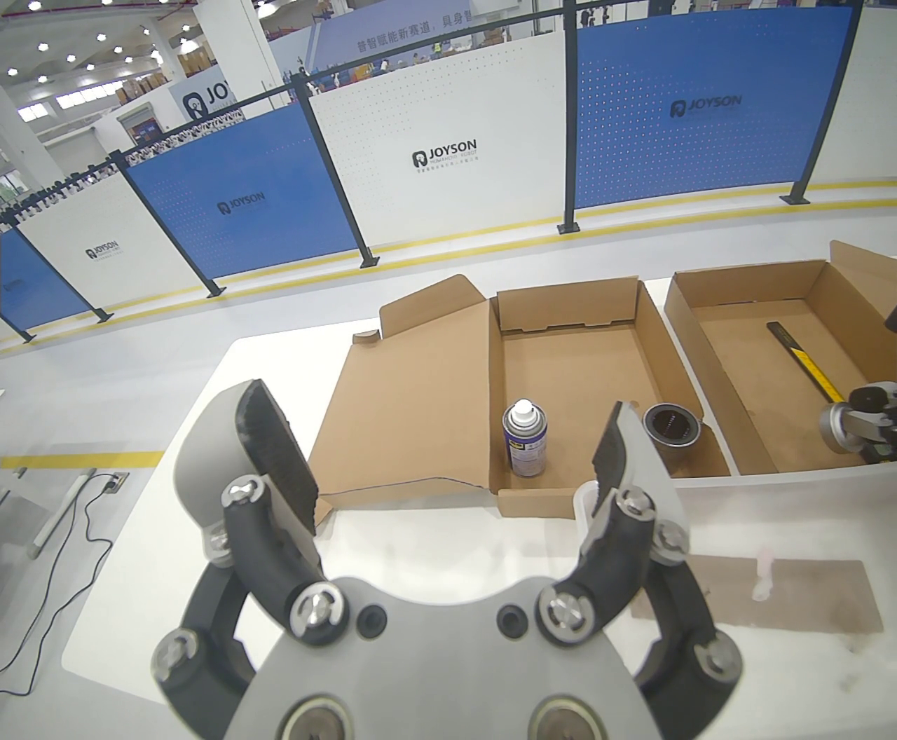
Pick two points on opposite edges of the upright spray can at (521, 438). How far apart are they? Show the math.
Physical size ≈ 3.9 cm
Edge pixels: (506, 441), (546, 434)
Apparent size = sqrt((546 - 506)^2 + (441 - 434)^2) = 41 px
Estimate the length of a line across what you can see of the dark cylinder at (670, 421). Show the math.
Physical size ≈ 5.2 cm
Edge pixels: (658, 403), (688, 450)
Apparent size = sqrt((688 - 658)^2 + (450 - 403)^2) = 56 px
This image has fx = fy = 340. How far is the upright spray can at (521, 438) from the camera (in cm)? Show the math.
Depth = focal length * physical size / apparent size = 340 * 3.9 / 41 = 32.3 cm
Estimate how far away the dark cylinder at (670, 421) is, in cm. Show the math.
Depth = focal length * physical size / apparent size = 340 * 5.2 / 56 = 31.6 cm
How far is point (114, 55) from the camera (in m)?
2.120
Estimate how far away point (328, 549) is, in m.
0.389
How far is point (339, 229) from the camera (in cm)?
243.6
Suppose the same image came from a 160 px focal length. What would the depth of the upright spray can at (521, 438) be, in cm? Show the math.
Depth = focal length * physical size / apparent size = 160 * 3.9 / 41 = 15.2 cm
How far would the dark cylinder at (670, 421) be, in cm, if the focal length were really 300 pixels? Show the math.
Depth = focal length * physical size / apparent size = 300 * 5.2 / 56 = 27.9 cm
